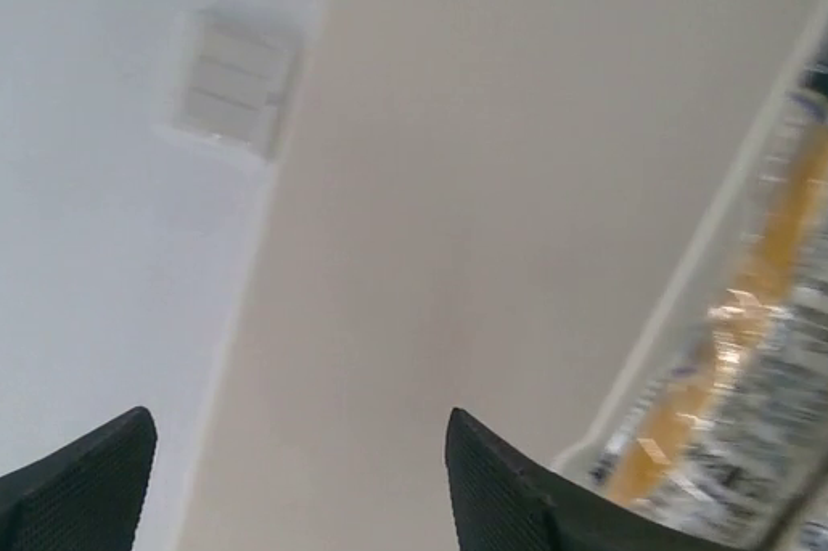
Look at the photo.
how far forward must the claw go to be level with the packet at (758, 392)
2.2 centimeters.
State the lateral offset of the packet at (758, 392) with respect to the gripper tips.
Right by 12.9 centimeters.
